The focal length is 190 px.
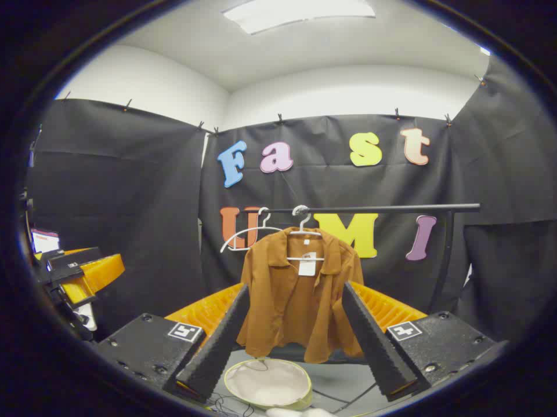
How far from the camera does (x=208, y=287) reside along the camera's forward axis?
3.897ft

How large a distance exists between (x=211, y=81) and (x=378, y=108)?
6.489 ft

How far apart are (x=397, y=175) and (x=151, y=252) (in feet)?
5.14

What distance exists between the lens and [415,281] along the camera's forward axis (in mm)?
766

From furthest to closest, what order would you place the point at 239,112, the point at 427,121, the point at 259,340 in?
the point at 239,112 → the point at 427,121 → the point at 259,340

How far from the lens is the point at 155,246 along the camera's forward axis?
960 mm

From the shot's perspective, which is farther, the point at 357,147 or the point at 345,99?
the point at 345,99

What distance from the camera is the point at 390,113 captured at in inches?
38.03

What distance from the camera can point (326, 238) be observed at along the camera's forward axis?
22.36 inches

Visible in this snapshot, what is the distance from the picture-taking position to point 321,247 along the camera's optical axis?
594 mm

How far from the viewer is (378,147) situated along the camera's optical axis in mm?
953

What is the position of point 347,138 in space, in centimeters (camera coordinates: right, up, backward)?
(41.7, 50.1, -102.3)

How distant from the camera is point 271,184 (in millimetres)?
1139

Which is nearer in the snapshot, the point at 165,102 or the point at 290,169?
the point at 290,169

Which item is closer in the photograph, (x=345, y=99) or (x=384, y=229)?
(x=384, y=229)

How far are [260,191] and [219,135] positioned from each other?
0.68 m

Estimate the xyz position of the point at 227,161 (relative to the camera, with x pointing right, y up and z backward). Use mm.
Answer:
(-371, 378, -1264)

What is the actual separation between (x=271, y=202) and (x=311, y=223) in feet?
0.93

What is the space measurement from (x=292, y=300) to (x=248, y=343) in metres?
0.26

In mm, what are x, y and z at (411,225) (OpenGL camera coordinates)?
(717, -103, -823)

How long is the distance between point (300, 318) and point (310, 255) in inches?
11.81

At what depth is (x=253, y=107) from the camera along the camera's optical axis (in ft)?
5.79

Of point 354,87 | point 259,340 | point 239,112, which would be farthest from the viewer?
point 239,112
